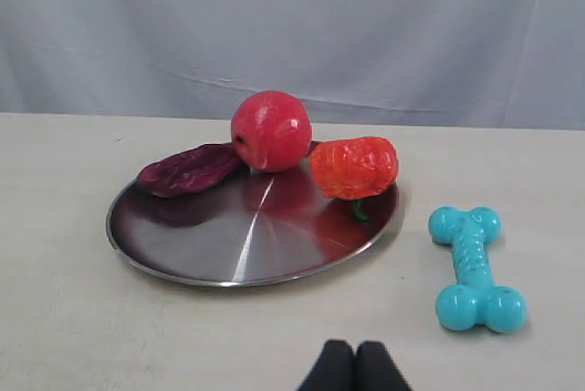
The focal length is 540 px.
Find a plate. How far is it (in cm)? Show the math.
Location: (260, 229)
Opposite edges: (111, 242), (399, 209)
Size in the image = √((399 − 111)² + (242 − 209)²) = 290 px
True size ≈ 24.6 cm
Depth = focal length × true size / size in the image = 540 × 24.6 / 290 = 45.8 cm
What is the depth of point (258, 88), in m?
1.057
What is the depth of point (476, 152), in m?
0.606
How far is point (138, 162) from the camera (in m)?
0.613
